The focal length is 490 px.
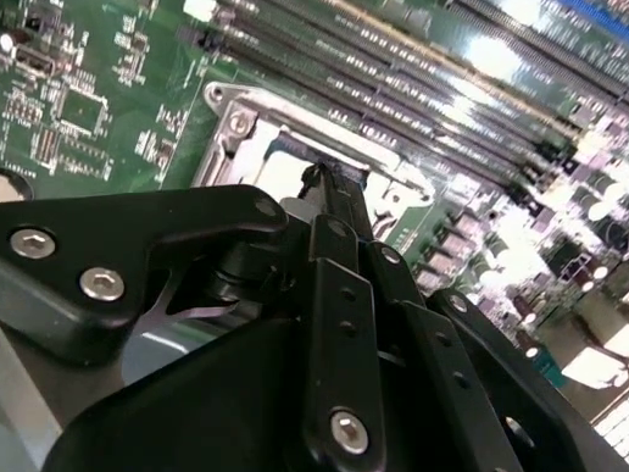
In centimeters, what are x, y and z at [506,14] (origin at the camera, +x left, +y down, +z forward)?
(-6.7, -7.8, 16.9)

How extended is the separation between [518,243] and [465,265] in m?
0.025

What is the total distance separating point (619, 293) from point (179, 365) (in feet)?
0.706

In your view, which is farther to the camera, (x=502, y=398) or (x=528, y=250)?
(x=528, y=250)

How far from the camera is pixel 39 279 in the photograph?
67mm

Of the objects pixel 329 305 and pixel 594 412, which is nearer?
pixel 329 305

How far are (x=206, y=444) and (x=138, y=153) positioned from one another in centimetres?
15.7

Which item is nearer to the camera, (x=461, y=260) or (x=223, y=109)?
(x=223, y=109)

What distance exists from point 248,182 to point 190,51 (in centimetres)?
5.4

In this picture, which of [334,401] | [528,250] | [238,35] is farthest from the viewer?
[528,250]

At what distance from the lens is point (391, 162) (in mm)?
197

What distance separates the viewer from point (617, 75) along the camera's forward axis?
183mm

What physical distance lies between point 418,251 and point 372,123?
6.5 cm

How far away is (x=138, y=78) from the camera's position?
18.0cm

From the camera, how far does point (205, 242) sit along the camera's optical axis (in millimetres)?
99

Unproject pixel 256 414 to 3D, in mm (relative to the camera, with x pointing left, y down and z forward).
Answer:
(8, 26, 70)

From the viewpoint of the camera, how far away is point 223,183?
0.195m

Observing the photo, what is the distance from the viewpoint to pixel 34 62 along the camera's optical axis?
0.539ft

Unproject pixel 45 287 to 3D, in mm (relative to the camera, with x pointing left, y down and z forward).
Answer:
(38, 7, 67)

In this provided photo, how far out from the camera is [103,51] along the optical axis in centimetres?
17.5

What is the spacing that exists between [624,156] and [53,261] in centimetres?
21.4

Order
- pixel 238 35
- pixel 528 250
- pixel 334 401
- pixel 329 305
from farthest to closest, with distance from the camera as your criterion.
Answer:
pixel 528 250 → pixel 238 35 → pixel 329 305 → pixel 334 401

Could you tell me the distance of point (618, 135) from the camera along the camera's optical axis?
0.195m
